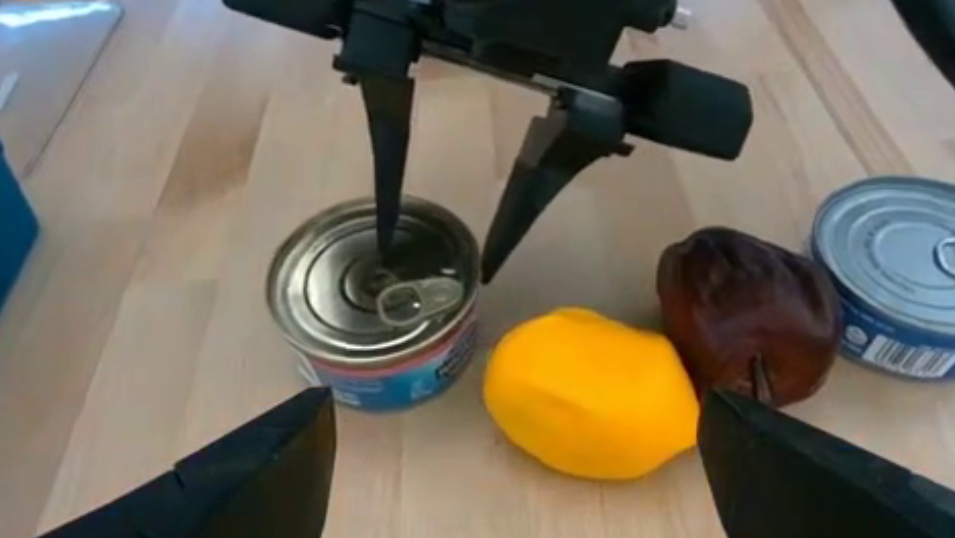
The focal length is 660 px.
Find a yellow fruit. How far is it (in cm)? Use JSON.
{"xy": [591, 398], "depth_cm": 23.4}
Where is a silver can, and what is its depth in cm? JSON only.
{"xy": [943, 272], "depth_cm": 25.8}
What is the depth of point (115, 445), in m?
0.27
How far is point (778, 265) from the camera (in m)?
0.25
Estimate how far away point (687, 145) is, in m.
0.24
